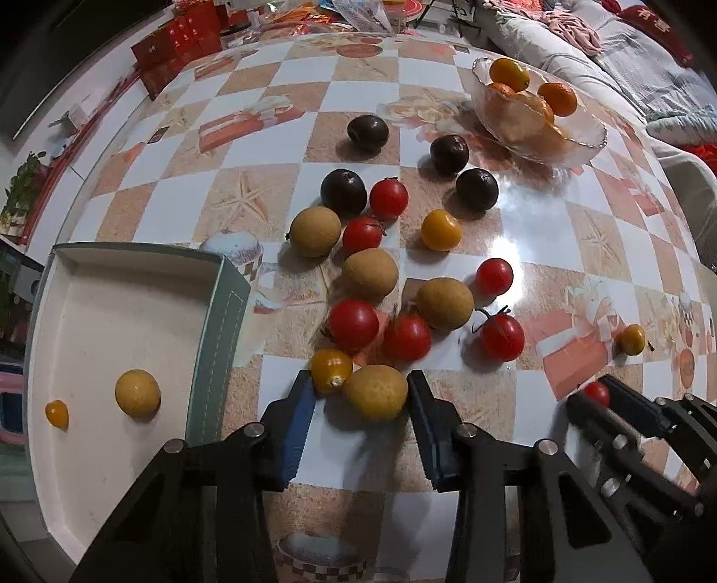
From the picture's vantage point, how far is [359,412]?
106 millimetres

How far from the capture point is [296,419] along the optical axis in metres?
0.089

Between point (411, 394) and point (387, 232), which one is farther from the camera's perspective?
point (387, 232)

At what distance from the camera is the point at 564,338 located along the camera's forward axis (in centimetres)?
13.2

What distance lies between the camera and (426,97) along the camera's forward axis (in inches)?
7.62

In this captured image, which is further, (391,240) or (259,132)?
(259,132)

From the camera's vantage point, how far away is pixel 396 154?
0.170m

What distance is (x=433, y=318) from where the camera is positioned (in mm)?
123

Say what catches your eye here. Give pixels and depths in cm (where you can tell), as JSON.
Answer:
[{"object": "white box lid", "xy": [112, 323]}, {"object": "small orange fruit", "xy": [57, 414]}, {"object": "small yellow fruit", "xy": [330, 370], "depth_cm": 11.7}, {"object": "yellow longan", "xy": [137, 393], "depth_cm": 10.0}, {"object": "tan longan", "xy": [375, 393], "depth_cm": 10.4}]

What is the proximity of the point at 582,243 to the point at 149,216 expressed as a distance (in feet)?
1.079

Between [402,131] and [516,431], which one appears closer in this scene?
[516,431]

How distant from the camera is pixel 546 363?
0.128 meters

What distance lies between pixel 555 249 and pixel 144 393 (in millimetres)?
257

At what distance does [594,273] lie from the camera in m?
0.144

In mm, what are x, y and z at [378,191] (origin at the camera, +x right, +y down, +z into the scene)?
(9, -62, 139)

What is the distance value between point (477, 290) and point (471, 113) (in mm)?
173

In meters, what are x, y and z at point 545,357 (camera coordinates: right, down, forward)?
(0.104, 0.029, 0.129)

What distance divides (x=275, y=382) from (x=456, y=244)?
116mm
